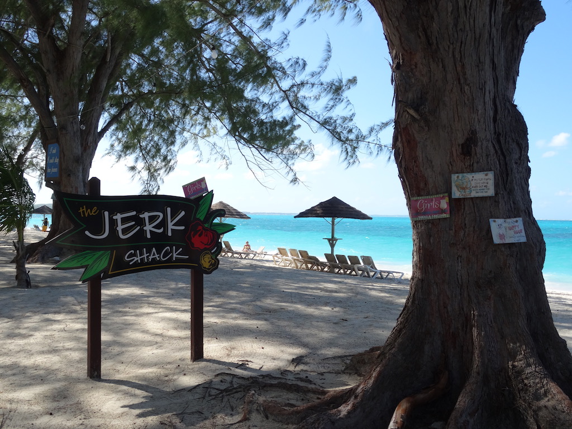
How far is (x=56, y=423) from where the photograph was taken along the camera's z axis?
2.65 m

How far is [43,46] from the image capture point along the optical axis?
888 cm

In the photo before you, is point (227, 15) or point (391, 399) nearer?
point (391, 399)

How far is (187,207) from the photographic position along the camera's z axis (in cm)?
376

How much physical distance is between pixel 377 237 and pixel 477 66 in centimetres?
6021

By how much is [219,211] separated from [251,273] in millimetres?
5338

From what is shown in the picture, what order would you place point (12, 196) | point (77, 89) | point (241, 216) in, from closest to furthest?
point (12, 196) < point (77, 89) < point (241, 216)

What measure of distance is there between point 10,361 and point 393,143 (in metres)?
3.37

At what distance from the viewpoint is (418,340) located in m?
2.81

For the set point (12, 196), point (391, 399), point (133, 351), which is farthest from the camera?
point (12, 196)

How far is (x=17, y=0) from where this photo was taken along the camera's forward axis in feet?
29.2

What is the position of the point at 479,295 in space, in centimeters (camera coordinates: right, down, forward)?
(108, 45, 263)

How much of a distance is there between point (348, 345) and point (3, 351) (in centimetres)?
300

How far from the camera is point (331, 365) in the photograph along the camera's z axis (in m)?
3.75

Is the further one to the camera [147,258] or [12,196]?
[12,196]

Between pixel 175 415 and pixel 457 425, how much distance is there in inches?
61.2

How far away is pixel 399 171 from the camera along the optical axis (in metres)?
2.94

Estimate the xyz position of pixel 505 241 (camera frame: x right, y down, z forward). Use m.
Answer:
(1.22, 0.15, 2.61)

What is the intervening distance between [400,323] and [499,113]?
54.5 inches

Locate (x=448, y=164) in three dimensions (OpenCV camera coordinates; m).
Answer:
(0.93, -0.29, 2.69)

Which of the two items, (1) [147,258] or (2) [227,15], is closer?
(1) [147,258]

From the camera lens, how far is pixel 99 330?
3348mm

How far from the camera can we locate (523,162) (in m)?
2.83
